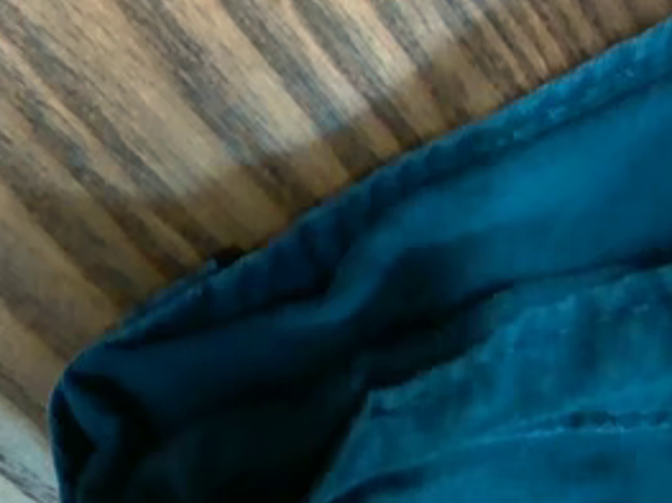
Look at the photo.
**Question:** How far apart are the point at (522, 345) and the point at (42, 279) in real space, point to point? Answer in centimetres. Tell me briefly.
**Answer:** 5.3 cm or so.

**Question:** What is the depth value of the point at (486, 328)? Answer in centimetres. Tell me briefly.
**Answer:** That's 9.4 cm.

**Question:** By how much does the camera's distance to the point at (652, 210) exceed its distance to the point at (320, 54)? Answer in centimetres. Tell me briefly.
**Answer:** by 2.1 cm

